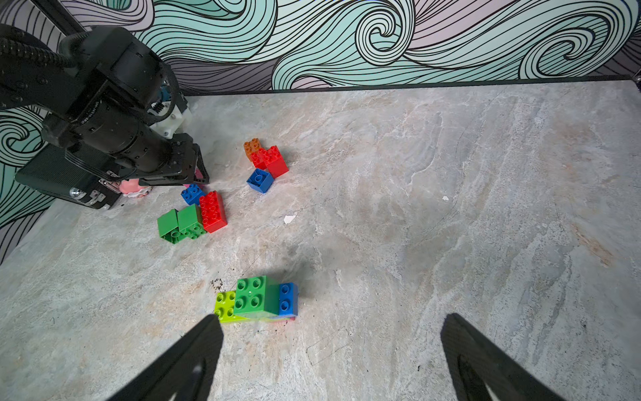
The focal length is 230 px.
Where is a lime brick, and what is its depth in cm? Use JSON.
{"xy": [225, 298], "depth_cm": 26.4}
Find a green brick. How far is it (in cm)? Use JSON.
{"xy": [257, 290], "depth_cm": 23.0}
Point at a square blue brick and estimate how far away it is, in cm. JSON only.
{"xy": [261, 180], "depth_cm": 39.5}
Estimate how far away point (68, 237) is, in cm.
42.1
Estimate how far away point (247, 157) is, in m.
0.457
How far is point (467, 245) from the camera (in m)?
0.310
